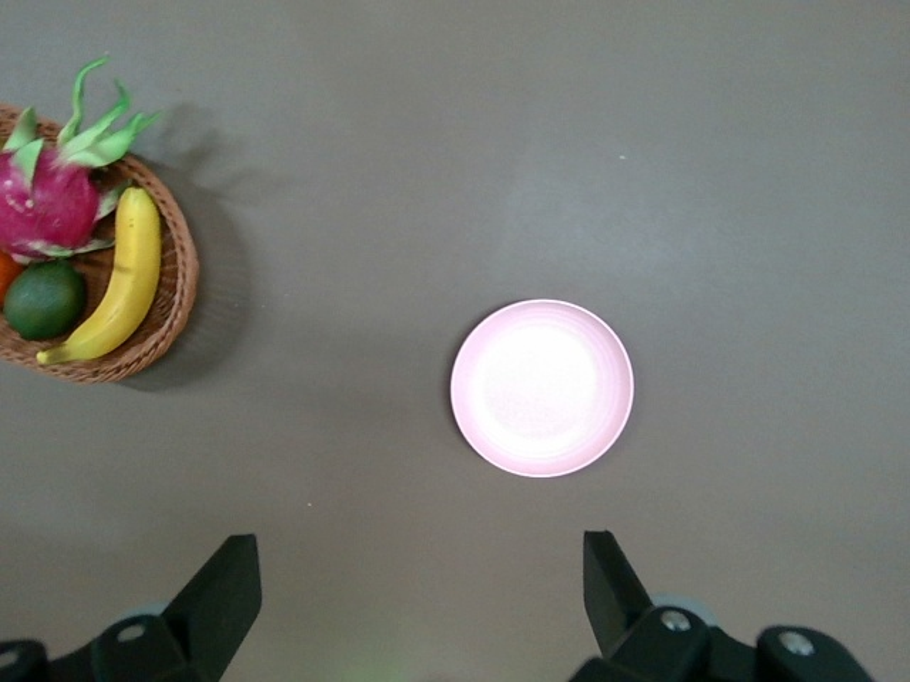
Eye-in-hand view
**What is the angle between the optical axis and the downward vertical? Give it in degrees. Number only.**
8

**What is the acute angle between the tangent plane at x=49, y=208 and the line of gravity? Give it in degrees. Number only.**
37

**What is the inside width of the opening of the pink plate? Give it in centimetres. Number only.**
18

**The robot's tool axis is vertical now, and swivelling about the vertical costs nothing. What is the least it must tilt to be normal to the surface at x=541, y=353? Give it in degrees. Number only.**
3

